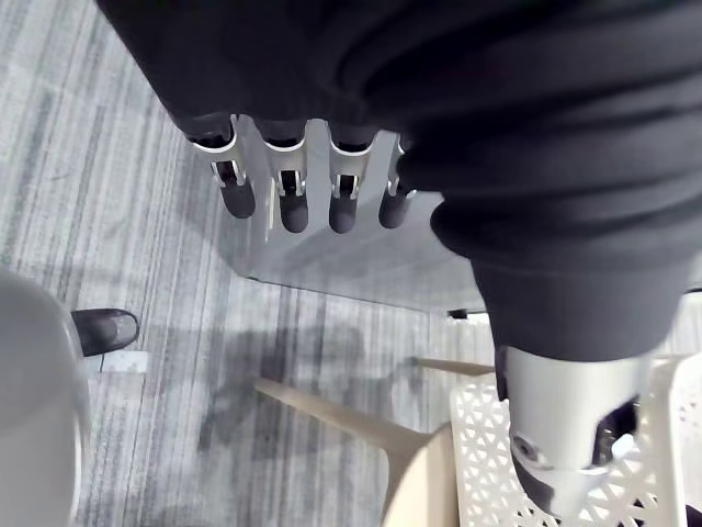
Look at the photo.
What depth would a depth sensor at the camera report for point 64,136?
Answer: Approximately 20.7 inches
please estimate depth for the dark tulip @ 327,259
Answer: Not visible
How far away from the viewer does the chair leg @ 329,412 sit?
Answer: Approximately 17.1 inches
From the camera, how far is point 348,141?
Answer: Approximately 4.8 inches
